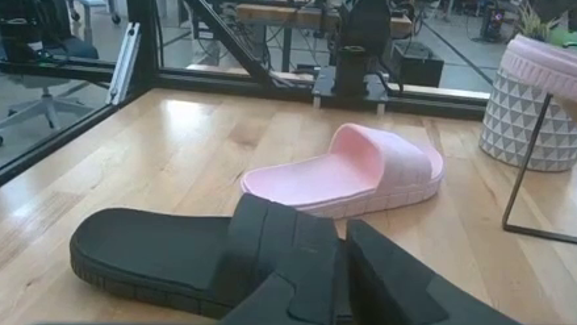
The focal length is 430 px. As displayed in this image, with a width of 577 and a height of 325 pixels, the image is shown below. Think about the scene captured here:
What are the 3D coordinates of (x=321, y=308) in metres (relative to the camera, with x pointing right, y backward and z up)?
(0.005, -0.063, -0.022)

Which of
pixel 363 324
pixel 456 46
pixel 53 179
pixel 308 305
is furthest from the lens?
pixel 456 46

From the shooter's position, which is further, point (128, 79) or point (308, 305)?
point (128, 79)

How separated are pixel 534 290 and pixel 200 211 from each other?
0.301m

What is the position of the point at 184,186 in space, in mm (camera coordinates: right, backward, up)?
(-110, -458, -25)

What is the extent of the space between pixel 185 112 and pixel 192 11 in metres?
0.191

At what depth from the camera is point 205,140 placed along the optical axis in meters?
0.572

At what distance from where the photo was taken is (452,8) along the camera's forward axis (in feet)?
12.122

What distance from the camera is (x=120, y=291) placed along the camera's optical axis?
295 mm

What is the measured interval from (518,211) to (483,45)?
3.510m

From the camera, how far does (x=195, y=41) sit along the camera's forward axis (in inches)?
30.98

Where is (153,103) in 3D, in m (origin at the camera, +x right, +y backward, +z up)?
(-0.216, -0.691, 0.094)

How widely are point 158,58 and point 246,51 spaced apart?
0.498 ft

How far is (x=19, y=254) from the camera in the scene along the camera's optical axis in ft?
1.124

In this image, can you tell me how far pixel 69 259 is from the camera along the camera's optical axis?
1.117ft

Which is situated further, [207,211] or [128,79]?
[128,79]

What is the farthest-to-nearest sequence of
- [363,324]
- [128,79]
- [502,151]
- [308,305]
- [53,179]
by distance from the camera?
[128,79] > [502,151] > [53,179] > [363,324] > [308,305]

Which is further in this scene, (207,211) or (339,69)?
(339,69)

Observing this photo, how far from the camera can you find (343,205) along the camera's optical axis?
0.406m

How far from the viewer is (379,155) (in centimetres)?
42.1

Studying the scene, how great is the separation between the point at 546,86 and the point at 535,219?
0.671 ft

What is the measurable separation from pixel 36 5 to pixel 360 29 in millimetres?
559

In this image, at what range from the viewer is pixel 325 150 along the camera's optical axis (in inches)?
22.18
